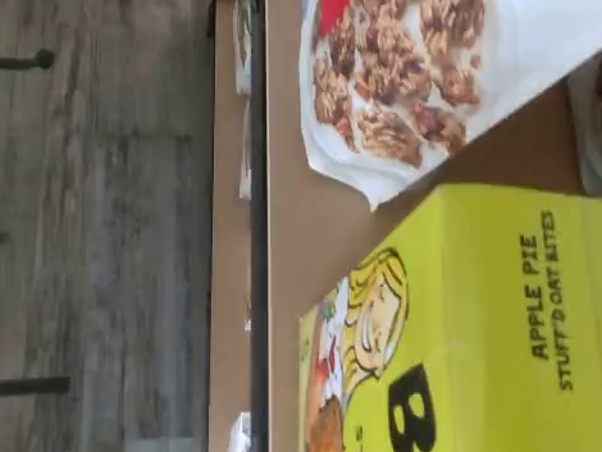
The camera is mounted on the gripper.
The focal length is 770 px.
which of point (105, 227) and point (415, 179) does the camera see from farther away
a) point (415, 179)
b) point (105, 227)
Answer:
b
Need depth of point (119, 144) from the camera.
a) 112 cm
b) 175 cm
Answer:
a
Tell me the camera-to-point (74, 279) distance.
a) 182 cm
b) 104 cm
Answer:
b
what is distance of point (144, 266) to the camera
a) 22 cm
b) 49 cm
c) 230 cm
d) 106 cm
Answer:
d
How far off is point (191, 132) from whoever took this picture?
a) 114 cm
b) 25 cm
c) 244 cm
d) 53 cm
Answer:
a
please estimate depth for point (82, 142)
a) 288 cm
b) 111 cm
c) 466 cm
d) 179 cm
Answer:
b
